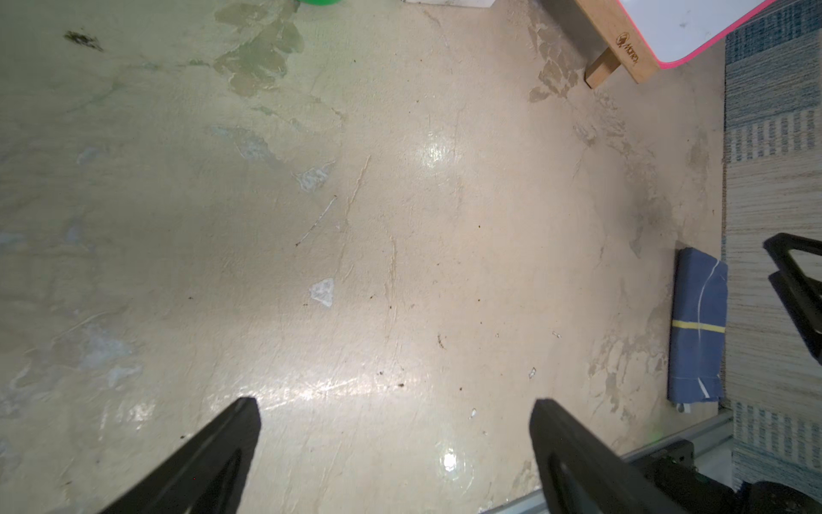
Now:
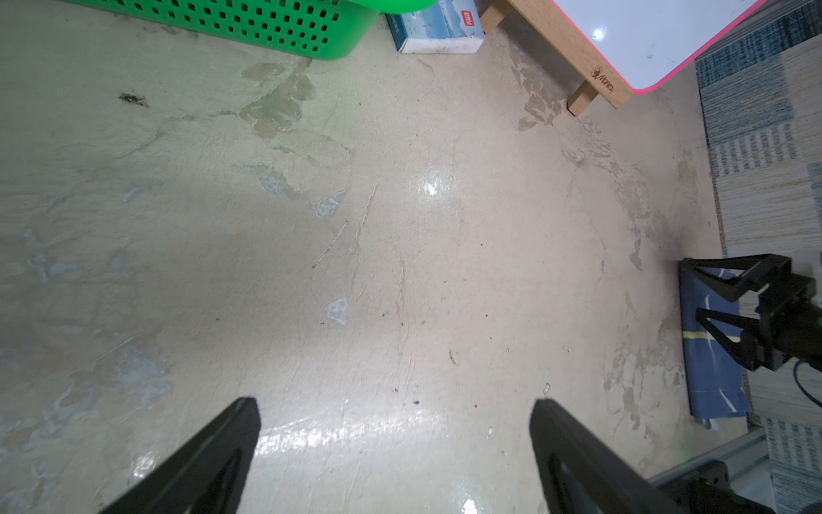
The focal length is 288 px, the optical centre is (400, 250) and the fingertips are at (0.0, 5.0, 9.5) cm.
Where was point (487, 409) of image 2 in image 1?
[472, 392]
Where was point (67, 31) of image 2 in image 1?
out of view
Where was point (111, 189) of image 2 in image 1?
[62, 149]
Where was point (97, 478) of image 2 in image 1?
[64, 457]
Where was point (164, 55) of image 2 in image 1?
out of view
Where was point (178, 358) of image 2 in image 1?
[147, 338]
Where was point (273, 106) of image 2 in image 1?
[254, 58]
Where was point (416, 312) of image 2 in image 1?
[406, 295]
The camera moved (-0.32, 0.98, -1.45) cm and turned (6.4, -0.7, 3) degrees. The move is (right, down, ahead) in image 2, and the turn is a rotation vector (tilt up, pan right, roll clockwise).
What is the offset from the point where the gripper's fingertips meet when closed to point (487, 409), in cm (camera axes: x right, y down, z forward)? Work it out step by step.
Same point in image 1: (472, 392)
Lens distortion: small
Without the rotation = (472, 392) rotated by (-6.4, 0.7, -3) degrees = (489, 431)
Shift in y = 431 - 409 = 22 px
Pixels from centre = 431 - 250 = 181 px
Depth = (focal length * move down - pixels from centre * move ahead) / shift = (288 * 0.98 - 181 * (-1.45)) / 22 = (282.24 - (-262.45)) / 22 = 544.69 / 22 = 24.8 cm
Right of the camera ≈ 7.5 cm
Down from the camera ≈ 12.9 cm
Offset = (right, down, depth) - fingertips = (7.5, 12.9, 24.8) - (0.0, 5.0, 9.5) = (7.5, 7.9, 15.3) cm
If I closed now, would that point be between the fingertips? no
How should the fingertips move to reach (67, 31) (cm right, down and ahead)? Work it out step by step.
Same point in image 1: out of view, so can't triangulate
Depth by eye ≈ 15.4 cm
Right of the camera ≈ -17.9 cm
Down from the camera ≈ -11.1 cm
Offset = (right, down, depth) - fingertips = (-17.9, -11.1, 15.4) - (0.0, 5.0, 9.5) = (-17.9, -16.1, 5.9) cm
If I closed now, would that point be between the fingertips? no
